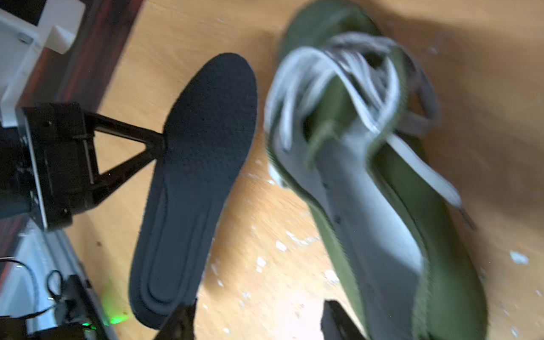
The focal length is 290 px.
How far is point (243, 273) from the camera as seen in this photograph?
276mm

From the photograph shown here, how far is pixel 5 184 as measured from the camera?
13.5 centimetres

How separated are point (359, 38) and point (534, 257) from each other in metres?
0.157

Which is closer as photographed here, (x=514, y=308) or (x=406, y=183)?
(x=406, y=183)

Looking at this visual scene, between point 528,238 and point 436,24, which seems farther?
point 436,24

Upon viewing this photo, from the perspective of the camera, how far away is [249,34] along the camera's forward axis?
318mm

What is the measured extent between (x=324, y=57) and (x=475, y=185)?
0.419ft

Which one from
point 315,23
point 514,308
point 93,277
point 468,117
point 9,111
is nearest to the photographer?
point 9,111

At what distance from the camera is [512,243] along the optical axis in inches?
7.33

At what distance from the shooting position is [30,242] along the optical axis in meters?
0.518

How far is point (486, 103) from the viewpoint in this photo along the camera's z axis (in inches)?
7.94

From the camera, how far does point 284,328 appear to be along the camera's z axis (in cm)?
24.8

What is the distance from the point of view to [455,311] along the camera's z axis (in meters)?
0.154

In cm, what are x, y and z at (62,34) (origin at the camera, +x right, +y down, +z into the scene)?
(-12.4, -7.4, 15.4)

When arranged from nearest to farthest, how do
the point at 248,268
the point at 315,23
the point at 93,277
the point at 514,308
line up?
1. the point at 514,308
2. the point at 315,23
3. the point at 248,268
4. the point at 93,277

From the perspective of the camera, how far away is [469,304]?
156mm

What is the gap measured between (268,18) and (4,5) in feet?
0.763

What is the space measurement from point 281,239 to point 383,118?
0.146 m

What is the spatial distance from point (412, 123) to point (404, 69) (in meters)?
0.029

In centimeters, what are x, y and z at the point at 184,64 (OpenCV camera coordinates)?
(-11.9, -13.3, 37.0)

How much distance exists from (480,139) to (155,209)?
237 mm

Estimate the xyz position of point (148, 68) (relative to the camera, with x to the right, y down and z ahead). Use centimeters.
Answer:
(-18.7, -14.4, 41.1)

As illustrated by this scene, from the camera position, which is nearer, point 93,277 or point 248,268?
point 248,268
